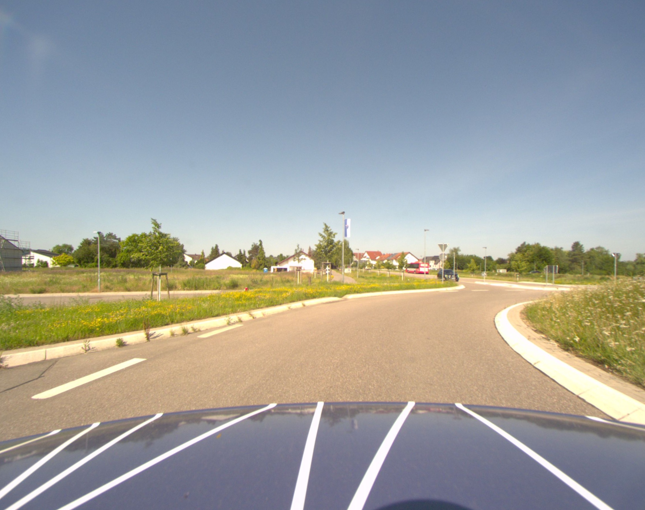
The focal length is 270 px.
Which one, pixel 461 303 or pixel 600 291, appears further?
pixel 461 303

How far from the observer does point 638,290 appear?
23.4ft

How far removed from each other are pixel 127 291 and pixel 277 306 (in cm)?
1947

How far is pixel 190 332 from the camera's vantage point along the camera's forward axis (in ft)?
21.4

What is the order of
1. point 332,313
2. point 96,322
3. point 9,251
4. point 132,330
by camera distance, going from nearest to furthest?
1. point 132,330
2. point 96,322
3. point 332,313
4. point 9,251

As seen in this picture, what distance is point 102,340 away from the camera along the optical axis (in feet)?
18.1

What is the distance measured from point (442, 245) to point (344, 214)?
845cm

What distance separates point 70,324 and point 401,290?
15895 mm

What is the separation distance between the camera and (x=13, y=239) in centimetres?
5990

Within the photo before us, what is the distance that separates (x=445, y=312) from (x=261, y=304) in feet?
22.3

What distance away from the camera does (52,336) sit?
5349mm

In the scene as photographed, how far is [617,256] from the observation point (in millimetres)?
23566

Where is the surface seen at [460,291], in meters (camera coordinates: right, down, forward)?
(10.14, 2.66, 19.69)

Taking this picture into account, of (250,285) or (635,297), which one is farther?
(250,285)

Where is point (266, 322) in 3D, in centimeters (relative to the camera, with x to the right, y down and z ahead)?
(-177, 213, 843)

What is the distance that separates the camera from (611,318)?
5.60m

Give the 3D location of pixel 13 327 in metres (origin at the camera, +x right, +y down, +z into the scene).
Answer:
(-6.73, 1.59, 5.76)

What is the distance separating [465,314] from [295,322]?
6021mm

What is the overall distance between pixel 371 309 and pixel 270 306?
4.00 m

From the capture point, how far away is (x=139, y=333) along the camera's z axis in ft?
20.1

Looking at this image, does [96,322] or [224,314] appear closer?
[96,322]

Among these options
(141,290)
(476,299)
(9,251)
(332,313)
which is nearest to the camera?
(332,313)

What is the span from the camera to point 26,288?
72.5ft
